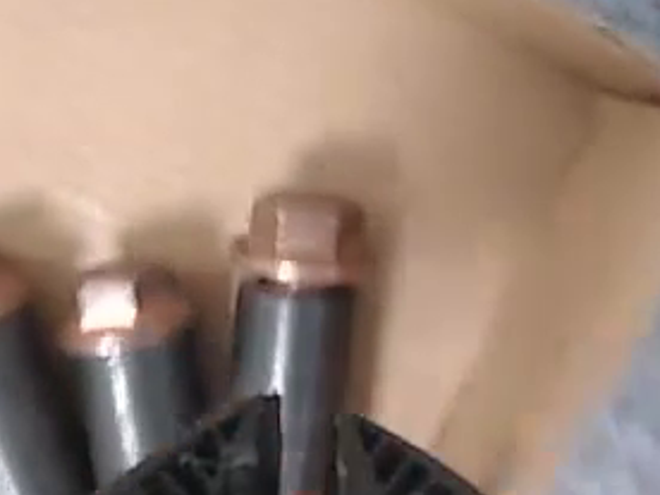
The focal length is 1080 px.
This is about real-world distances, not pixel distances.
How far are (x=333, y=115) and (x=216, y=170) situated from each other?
19mm

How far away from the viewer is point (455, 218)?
160 millimetres

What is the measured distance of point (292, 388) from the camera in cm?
15.4

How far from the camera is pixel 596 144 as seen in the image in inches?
6.09

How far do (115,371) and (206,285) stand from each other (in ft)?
0.07

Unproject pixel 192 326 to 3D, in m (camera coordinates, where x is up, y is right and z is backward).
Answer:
(-0.012, -0.020, -0.161)

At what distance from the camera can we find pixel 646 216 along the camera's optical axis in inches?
4.96

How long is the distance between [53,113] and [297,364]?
0.05 m

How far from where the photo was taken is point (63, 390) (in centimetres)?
16.1

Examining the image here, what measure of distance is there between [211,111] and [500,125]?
0.140 feet

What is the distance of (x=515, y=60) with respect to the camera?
0.511 feet

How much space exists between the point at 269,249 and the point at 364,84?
0.03 metres

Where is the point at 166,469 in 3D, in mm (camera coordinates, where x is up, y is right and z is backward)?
(-24, -17, -116)

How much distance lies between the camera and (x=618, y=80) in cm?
14.2

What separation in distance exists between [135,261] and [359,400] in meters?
0.04

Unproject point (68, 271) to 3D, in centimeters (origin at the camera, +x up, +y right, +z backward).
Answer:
(-0.4, -3.9, -16.5)

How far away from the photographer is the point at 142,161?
16.2 cm

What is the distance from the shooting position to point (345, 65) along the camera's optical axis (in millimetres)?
158
